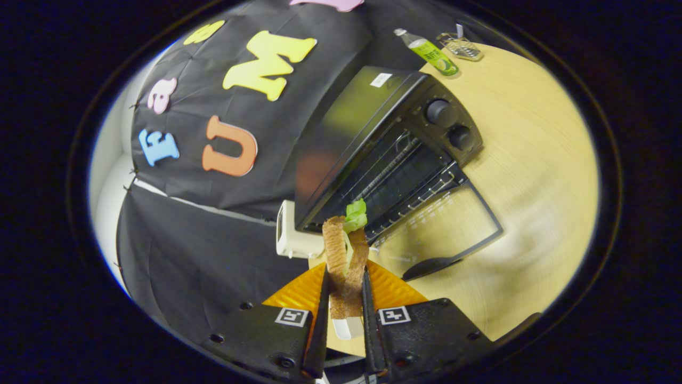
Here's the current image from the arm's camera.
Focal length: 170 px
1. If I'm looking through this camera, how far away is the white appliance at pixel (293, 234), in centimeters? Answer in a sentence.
From the lens, the white appliance at pixel (293, 234) is about 49.8cm away.
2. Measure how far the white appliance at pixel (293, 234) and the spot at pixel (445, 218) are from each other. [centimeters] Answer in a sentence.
distance from the white appliance at pixel (293, 234) to the spot at pixel (445, 218) is roughly 42.1cm
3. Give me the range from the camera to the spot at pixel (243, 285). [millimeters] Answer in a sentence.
In camera coordinates, the spot at pixel (243, 285) has a depth of 698mm.
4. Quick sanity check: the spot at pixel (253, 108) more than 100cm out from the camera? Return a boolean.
False
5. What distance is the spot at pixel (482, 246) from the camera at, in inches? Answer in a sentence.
The spot at pixel (482, 246) sits 7.5in from the camera.
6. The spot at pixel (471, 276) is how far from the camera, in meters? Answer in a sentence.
From the viewpoint of this photo, the spot at pixel (471, 276) is 0.183m away.
